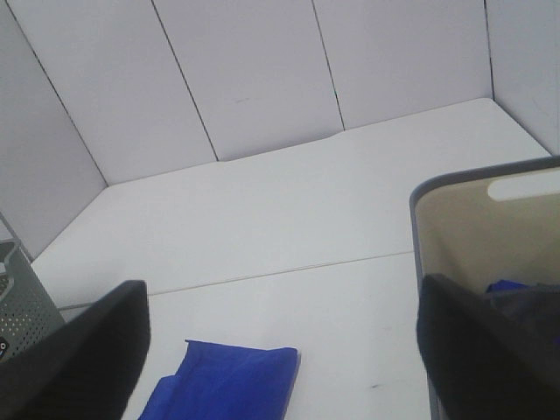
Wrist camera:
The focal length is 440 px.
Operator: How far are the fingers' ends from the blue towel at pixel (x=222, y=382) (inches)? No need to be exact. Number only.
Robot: 18
